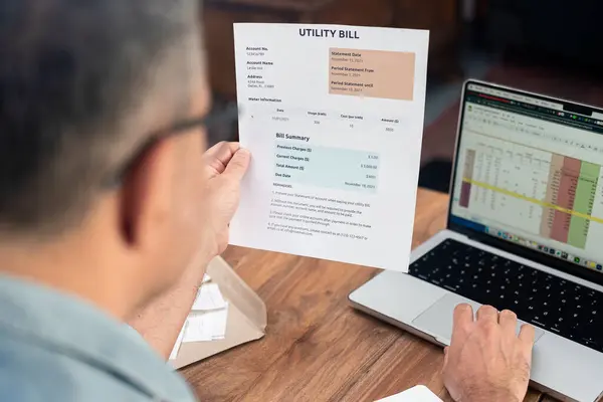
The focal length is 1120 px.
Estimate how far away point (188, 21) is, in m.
0.863
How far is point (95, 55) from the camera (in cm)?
80.7
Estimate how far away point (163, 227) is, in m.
0.894
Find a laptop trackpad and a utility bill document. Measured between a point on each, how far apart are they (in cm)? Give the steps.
Laptop trackpad: pixel (444, 318), depth ≈ 128.3 cm
Utility bill document: pixel (331, 141), depth ≈ 125.1 cm
Gap across the image ≈ 24.0 cm
Depth gap = 128.3 − 125.1 = 3.2 cm
Straight-line distance = √(gap across the image² + depth gap²) = √(24.0² + 3.2²) = 24.2 cm
